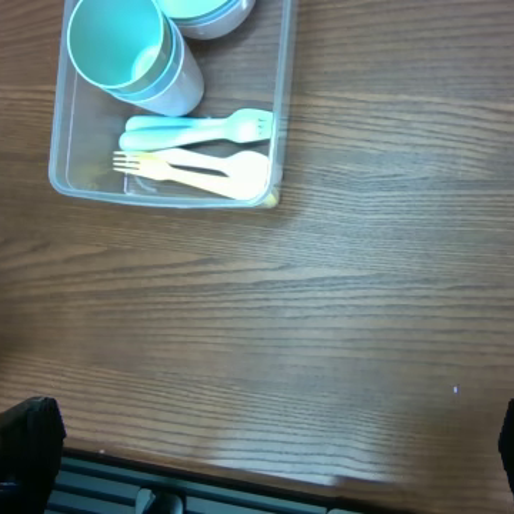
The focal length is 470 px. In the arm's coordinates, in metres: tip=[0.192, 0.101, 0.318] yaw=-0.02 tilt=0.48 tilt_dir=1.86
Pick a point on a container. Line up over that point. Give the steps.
Container: at (244, 62)
Going straight down, the gripper lands at: (333, 305)
Error right in the picture ≈ -0.086 m
Error up in the picture ≈ 0.231 m
Picture right, in the arm's axes = (cos(yaw), sin(yaw)) = (cos(-0.02), sin(-0.02)) = (1.000, -0.020)
Picture up, in the arm's axes = (-sin(yaw), cos(yaw)) = (0.020, 1.000)
Move = error right × picture right + error up × picture up = -0.086 × (1.000, -0.020) + 0.231 × (0.020, 1.000) = (-0.081, 0.233) m
Goal = tip + move = (0.192, 0.101) + (-0.081, 0.233) = (0.111, 0.334) m
Length of the move = √((-0.081)² + 0.233²) = 0.247 m
Lined up before the move (within 0.02 m)? 0.247 ≥ 0.02, so no
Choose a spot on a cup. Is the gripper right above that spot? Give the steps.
Cup: at (130, 56)
Going straight down, the gripper lands at: (333, 305)
Error right in the picture ≈ -0.165 m
Error up in the picture ≈ 0.209 m
Picture right, in the arm's axes = (cos(yaw), sin(yaw)) = (cos(-0.02), sin(-0.02)) = (1.000, -0.020)
Picture up, in the arm's axes = (-sin(yaw), cos(yaw)) = (0.020, 1.000)
Move = error right × picture right + error up × picture up = -0.165 × (1.000, -0.020) + 0.209 × (0.020, 1.000) = (-0.161, 0.212) m
Goal = tip + move = (0.192, 0.101) + (-0.161, 0.212) = (0.031, 0.313) m
Length of the move = √((-0.161)² + 0.212²) = 0.266 m
Lined up (within 0.02 m)? 0.266 ≥ 0.02, so no
